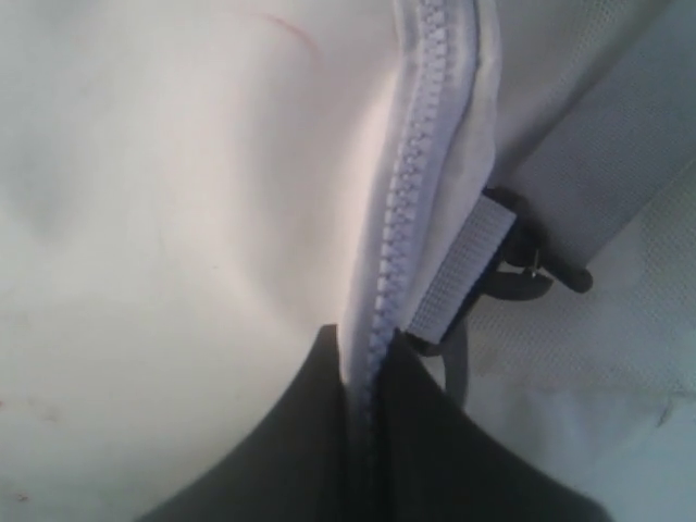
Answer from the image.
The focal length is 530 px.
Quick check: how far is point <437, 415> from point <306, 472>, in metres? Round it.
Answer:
Approximately 0.02 m
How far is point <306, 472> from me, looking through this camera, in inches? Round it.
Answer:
Approximately 3 in
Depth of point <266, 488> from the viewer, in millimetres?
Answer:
Approximately 63 mm
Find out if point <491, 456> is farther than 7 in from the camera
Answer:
No
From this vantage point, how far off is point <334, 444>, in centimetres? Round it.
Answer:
Approximately 8 cm
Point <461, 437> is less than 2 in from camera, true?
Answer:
No
